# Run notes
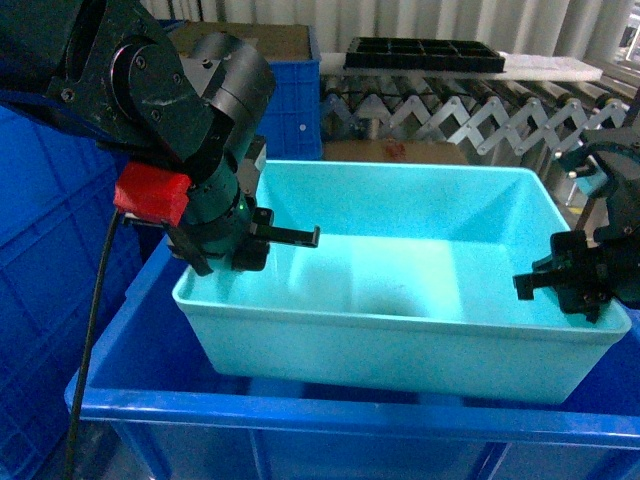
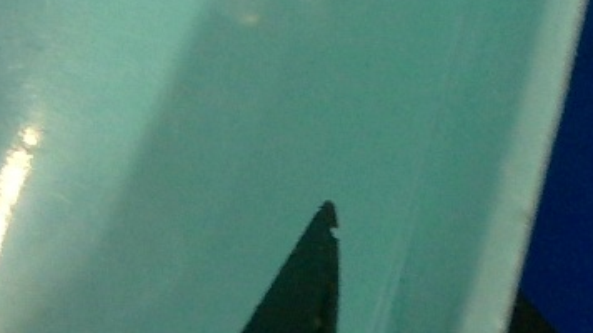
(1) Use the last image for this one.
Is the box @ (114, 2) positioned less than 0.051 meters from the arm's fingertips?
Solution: No
